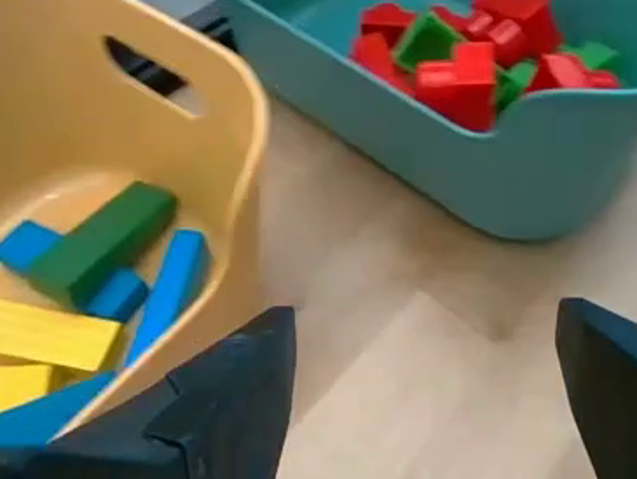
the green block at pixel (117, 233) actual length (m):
0.072
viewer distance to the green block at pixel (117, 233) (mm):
267
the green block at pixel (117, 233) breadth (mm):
29
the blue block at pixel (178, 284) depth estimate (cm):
25.3
